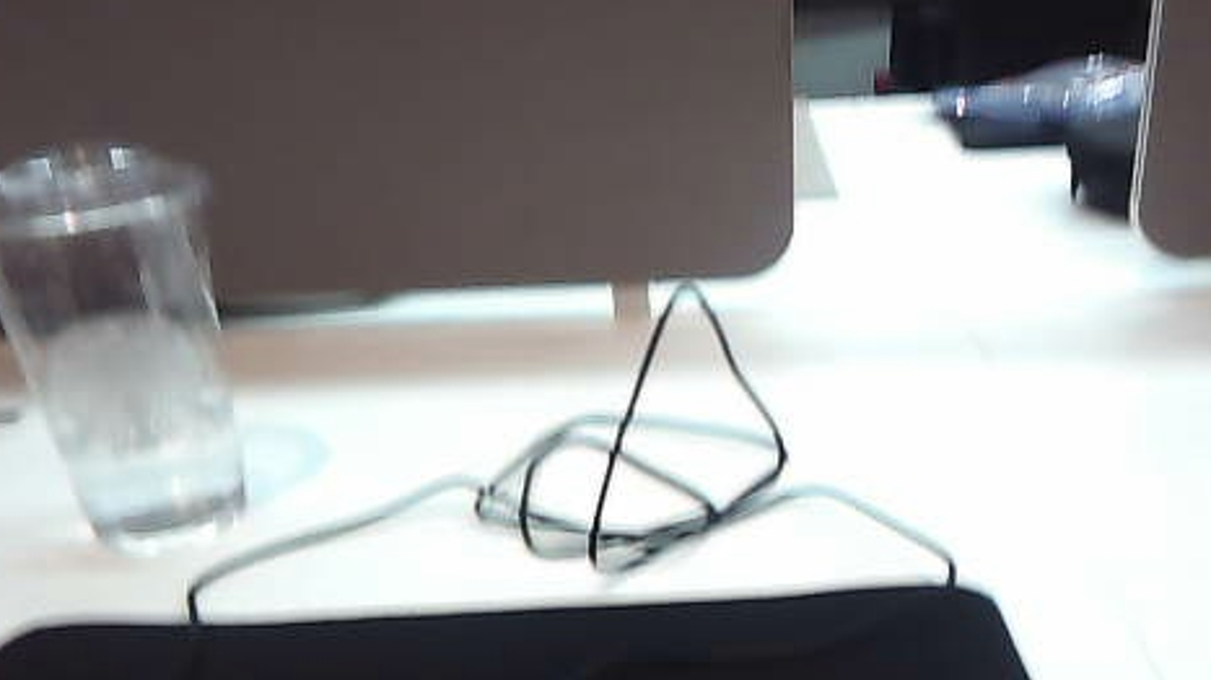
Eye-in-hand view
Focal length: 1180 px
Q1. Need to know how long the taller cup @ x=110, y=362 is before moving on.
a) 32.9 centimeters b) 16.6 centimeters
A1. b

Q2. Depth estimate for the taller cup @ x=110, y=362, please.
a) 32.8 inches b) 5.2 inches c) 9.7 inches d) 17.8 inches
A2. d

